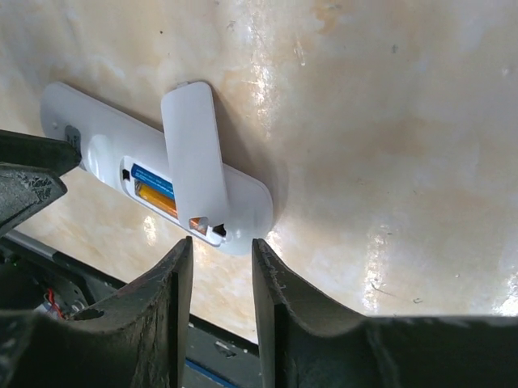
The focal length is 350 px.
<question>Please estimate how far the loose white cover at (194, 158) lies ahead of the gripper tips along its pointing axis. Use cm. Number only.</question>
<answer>2.7</answer>
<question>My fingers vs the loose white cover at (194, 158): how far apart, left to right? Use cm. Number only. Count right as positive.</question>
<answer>-1.1</answer>
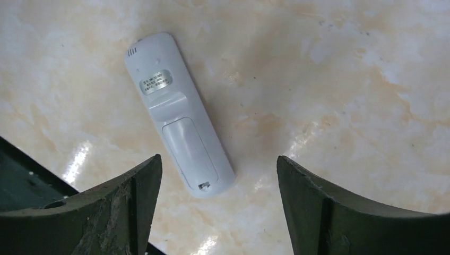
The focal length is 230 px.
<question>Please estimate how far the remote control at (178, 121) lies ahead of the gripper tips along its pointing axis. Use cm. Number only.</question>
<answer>4.1</answer>
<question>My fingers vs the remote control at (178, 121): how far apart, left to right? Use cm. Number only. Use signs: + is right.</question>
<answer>-3.3</answer>
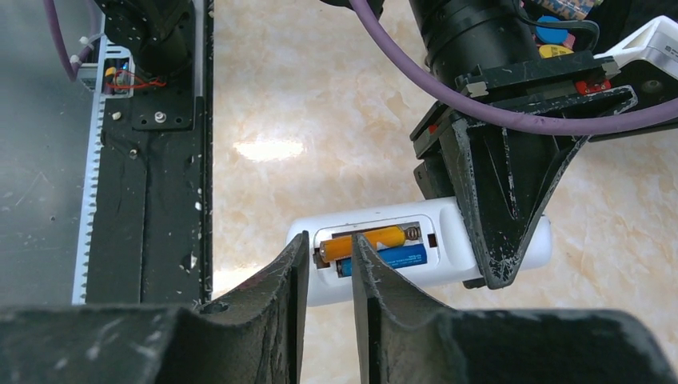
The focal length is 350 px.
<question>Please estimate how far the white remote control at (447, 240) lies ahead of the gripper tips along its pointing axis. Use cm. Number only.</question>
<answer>1.4</answer>
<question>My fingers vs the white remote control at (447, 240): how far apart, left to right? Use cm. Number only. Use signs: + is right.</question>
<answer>+5.9</answer>
